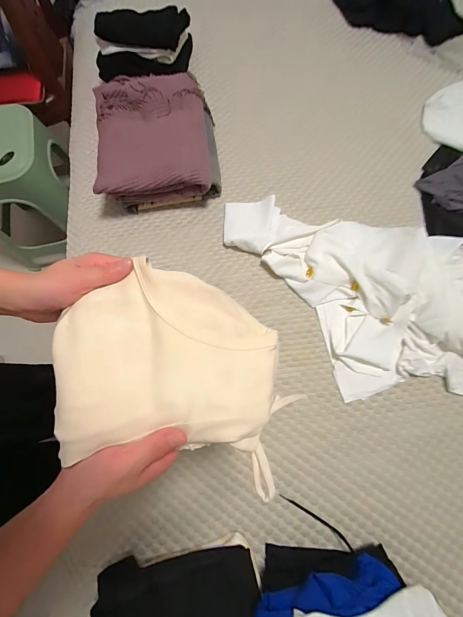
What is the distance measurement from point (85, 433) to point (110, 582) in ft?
1.207

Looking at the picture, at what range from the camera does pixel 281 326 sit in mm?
614

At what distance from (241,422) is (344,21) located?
3.776 feet

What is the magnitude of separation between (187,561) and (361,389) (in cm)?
40.9

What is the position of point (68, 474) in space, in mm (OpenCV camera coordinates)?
(-140, 142, 254)

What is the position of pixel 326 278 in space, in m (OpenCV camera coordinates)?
(0.195, -0.064, 0.600)

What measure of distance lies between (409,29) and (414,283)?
32.49 inches

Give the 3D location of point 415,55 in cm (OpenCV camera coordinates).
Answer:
(53.1, -73.3, 80.9)

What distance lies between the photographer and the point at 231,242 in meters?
0.633

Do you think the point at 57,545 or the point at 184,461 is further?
the point at 184,461

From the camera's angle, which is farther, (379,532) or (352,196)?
(352,196)

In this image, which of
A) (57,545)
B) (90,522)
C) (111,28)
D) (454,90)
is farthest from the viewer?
(454,90)

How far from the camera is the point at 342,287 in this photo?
608 mm

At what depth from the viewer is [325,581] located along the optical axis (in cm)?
43.1

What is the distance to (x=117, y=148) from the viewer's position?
0.598 metres

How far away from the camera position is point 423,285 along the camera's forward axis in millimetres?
560

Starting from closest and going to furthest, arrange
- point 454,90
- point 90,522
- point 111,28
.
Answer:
point 90,522 → point 111,28 → point 454,90

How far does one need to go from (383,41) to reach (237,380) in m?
1.116

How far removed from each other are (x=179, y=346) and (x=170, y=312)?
0.034 meters

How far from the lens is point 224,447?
21.85 inches

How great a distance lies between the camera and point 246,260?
25.58 inches

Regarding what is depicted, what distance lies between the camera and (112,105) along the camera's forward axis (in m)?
0.617

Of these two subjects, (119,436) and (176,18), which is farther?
(176,18)
